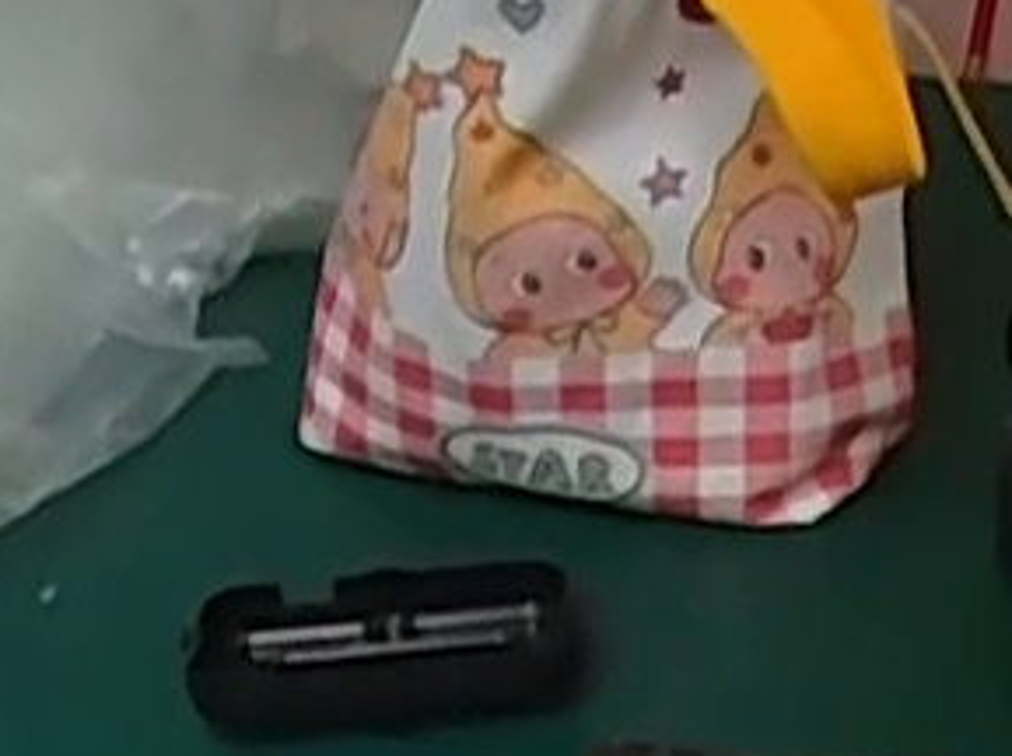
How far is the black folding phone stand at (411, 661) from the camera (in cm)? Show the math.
Edges: (184, 666), (587, 638)
Actual size: about 11.9 cm
Size in pixels = sqrt((587 - 184)^2 + (666 - 638)^2) = 404 px
Focal length: about 2130 px
Distance = focal length * actual size / size in pixels = 2130 * 11.9 / 404 = 62.7 cm
